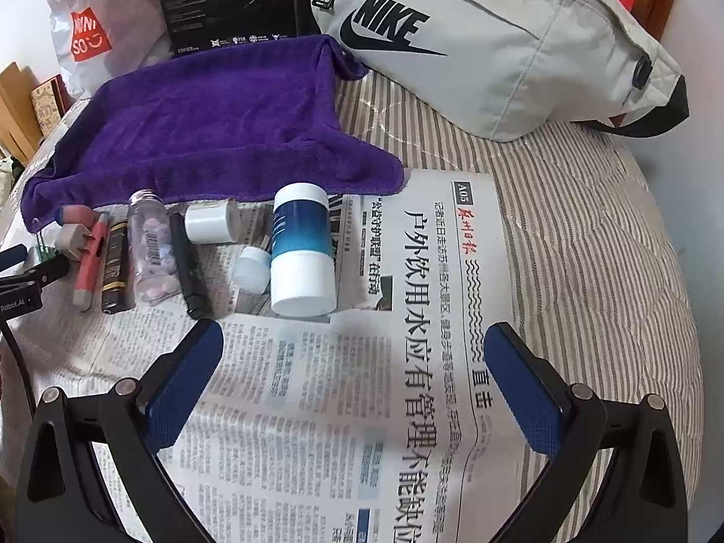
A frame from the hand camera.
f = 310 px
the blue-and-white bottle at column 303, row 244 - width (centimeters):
4
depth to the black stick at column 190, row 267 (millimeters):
173
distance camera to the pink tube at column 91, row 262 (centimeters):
18
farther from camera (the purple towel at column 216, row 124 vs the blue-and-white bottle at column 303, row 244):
purple towel
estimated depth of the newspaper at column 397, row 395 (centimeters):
15
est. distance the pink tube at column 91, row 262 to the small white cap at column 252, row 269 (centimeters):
15
